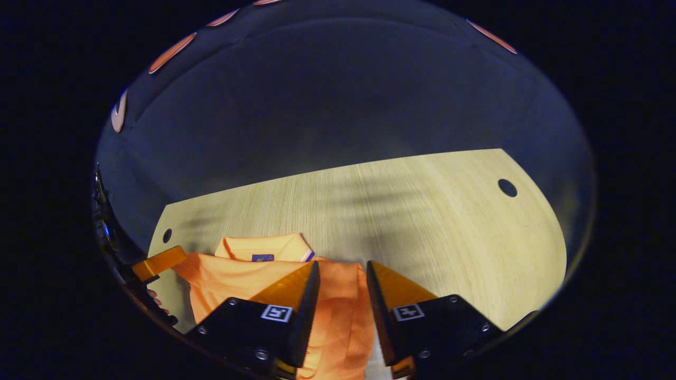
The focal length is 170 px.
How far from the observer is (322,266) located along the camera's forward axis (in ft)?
0.573

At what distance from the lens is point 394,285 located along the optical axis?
9.9cm

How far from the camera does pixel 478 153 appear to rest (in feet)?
0.913

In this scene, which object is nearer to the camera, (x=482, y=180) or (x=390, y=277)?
(x=390, y=277)

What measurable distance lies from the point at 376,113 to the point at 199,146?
12.06 inches

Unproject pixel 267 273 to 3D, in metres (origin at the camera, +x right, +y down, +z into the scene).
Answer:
(-0.087, 0.109, 0.171)

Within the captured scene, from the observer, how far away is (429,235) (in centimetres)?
18.9

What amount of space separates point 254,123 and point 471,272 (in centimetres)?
37.3

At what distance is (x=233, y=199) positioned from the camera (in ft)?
0.957

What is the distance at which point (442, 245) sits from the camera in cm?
17.6

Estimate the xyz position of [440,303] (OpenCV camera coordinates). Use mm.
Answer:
(55, 68, 61)

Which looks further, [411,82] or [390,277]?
[411,82]

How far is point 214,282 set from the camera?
0.526ft

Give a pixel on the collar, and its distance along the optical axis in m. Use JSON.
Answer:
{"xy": [264, 247], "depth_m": 0.205}

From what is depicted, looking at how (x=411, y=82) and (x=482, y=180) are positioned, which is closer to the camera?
(x=411, y=82)

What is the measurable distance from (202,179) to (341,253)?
34.0cm

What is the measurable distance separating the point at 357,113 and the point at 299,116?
8.1 centimetres

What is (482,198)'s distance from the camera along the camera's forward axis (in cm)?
20.6
